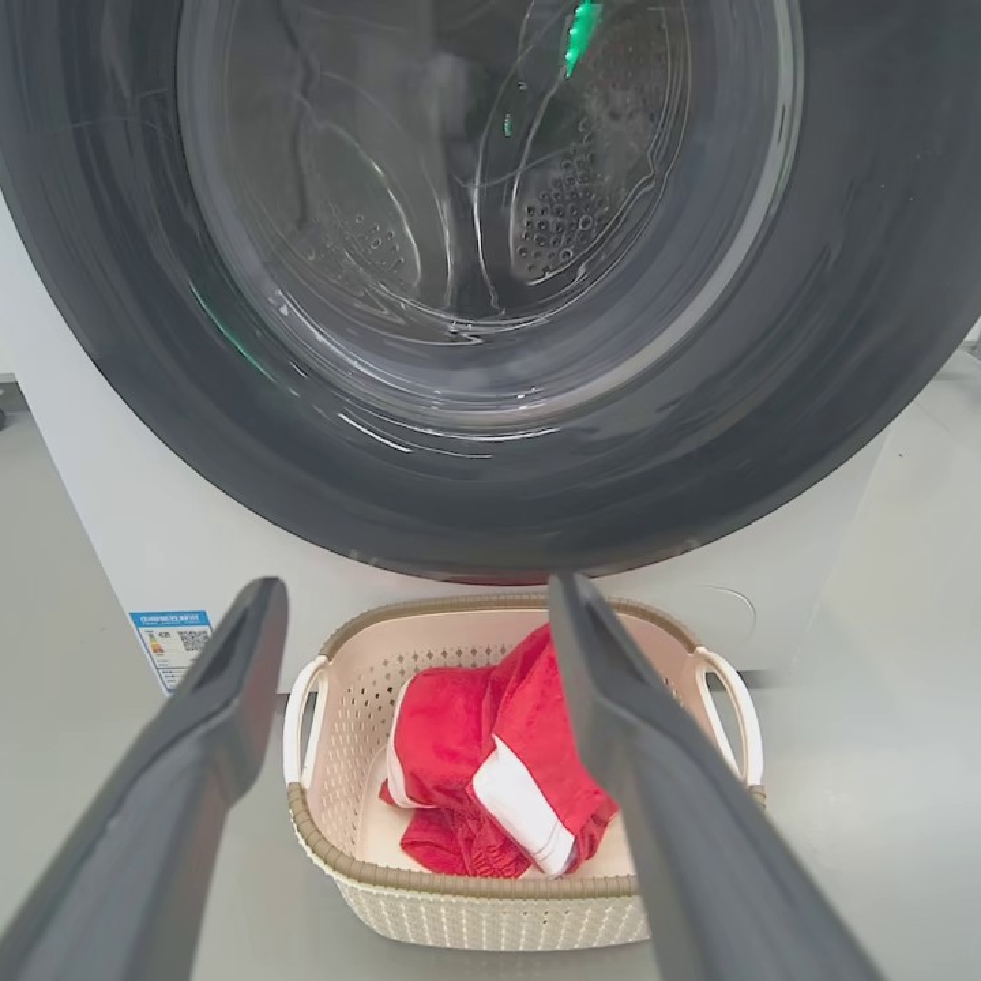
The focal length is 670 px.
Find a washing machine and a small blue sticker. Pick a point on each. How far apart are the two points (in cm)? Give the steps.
Washing machine: pixel (337, 243), depth ≈ 41.1 cm
Small blue sticker: pixel (173, 631), depth ≈ 56.6 cm
Offset in the image plane ≈ 31.0 cm
Depth offset = 56.6 - 41.1 = 15.5 cm
Total distance = √(offset in the image plane² + depth offset²) = √(31.0² + 15.5²) = 34.7 cm
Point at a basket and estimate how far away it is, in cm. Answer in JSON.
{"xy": [440, 910], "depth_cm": 35.8}
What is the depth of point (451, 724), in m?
0.419
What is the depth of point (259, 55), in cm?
34.5
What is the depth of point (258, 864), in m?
0.472
